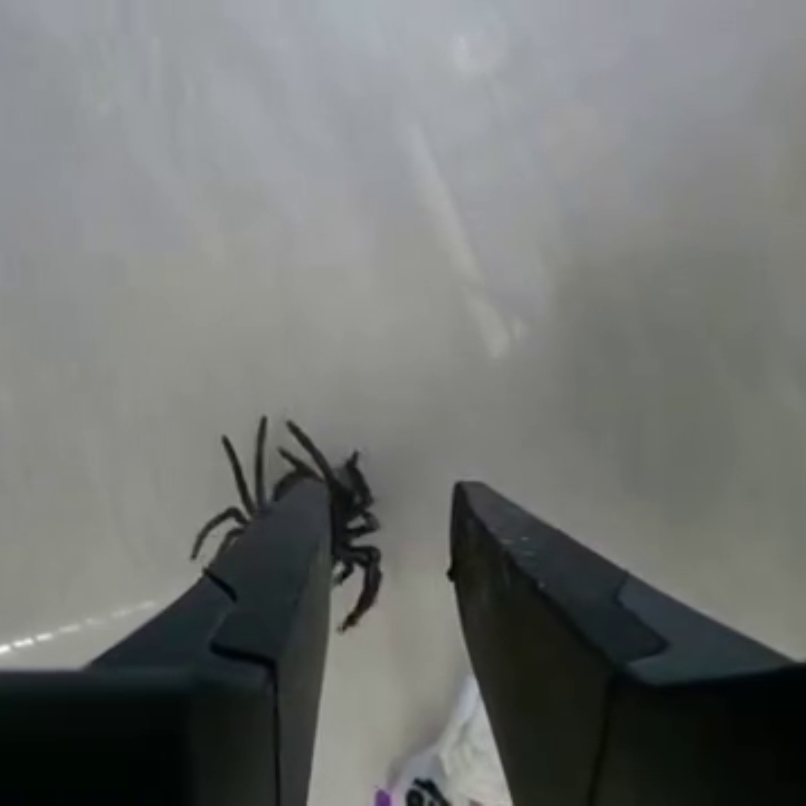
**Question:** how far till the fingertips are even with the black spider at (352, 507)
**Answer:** approx. 1.8 centimeters

